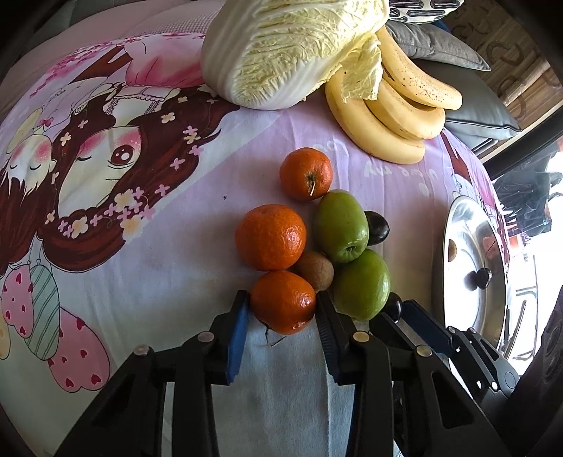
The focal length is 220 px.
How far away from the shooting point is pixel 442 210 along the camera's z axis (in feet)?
0.685

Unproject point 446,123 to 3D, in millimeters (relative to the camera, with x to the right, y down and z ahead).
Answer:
(379, -271, 326)

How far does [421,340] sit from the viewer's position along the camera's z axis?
0.151 metres

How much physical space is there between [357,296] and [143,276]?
13.3 centimetres

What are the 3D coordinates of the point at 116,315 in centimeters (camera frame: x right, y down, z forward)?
(-10.2, 4.6, 10.0)

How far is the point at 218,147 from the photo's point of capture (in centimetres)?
14.9

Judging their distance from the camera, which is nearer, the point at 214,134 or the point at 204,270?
the point at 204,270

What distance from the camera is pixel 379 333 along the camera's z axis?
5.08 inches

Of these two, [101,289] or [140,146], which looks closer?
[101,289]

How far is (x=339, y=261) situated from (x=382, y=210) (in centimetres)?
8.5

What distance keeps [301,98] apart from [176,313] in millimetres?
187

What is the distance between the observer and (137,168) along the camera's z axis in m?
0.127

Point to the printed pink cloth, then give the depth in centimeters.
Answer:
(158, 246), 12.0 centimeters

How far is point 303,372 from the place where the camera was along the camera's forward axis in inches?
4.82

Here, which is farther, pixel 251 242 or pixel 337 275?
pixel 337 275

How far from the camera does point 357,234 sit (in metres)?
0.125

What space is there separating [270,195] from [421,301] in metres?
0.166

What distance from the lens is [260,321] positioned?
0.373 feet
